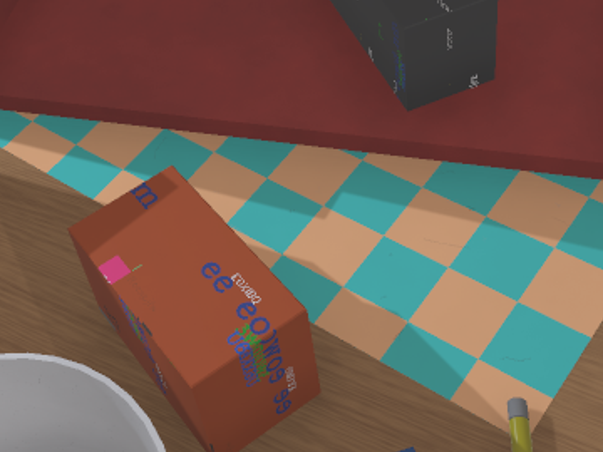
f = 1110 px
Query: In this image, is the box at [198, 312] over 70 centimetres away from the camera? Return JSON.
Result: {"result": false}
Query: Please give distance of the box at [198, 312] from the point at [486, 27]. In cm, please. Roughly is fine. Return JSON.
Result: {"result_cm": 26}
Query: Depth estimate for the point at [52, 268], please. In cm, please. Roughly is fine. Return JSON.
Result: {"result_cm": 67}
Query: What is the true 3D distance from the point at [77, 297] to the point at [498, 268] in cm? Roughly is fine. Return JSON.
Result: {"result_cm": 24}
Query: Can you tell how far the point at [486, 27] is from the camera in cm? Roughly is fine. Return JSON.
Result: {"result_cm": 67}
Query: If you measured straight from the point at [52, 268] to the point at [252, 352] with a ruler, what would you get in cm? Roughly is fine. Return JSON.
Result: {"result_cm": 19}
